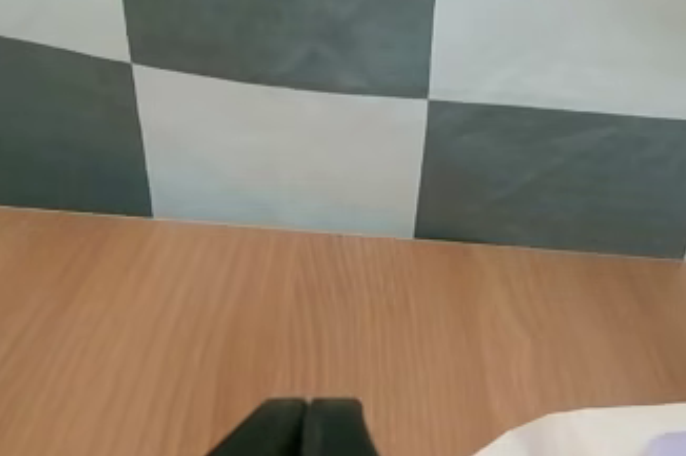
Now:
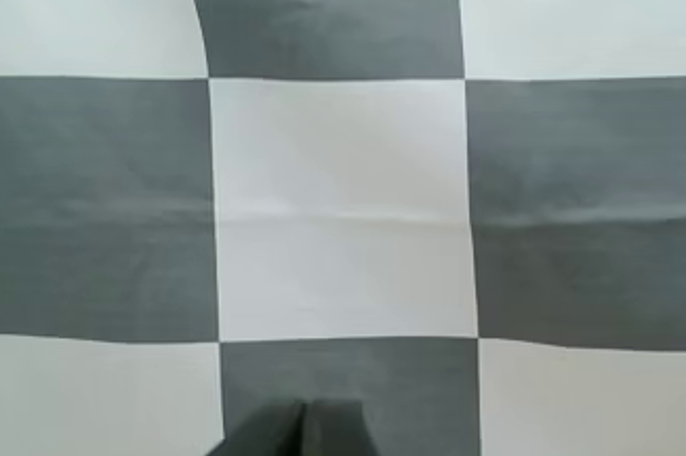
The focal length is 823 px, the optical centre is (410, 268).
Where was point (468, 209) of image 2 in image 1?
out of view
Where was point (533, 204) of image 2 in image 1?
out of view
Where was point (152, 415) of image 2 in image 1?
out of view
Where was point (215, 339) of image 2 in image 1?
out of view
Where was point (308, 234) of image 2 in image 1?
out of view
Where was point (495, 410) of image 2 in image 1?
out of view
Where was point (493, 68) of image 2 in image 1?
out of view
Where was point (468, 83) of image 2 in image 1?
out of view
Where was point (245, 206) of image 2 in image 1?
out of view
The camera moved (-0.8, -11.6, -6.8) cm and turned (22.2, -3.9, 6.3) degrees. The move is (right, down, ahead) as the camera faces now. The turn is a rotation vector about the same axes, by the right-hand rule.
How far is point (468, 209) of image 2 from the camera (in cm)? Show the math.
Match in image 1: out of view, so can't triangulate
Depth by eye: about 46.4 cm
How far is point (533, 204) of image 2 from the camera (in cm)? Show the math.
Match in image 1: out of view, so can't triangulate
Depth by eye: about 46.1 cm
